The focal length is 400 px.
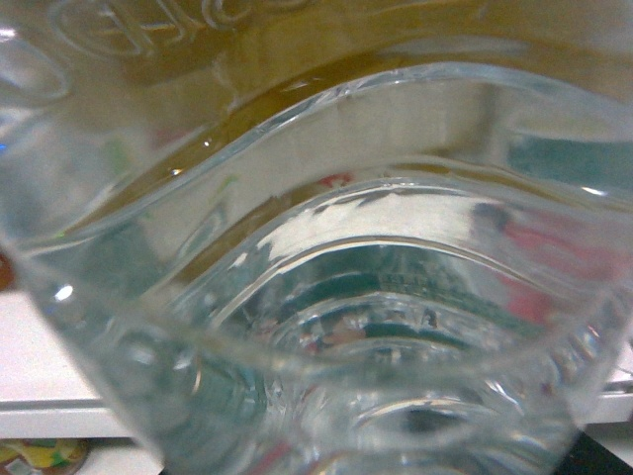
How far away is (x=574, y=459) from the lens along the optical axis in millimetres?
66

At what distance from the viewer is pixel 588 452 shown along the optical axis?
0.067 metres
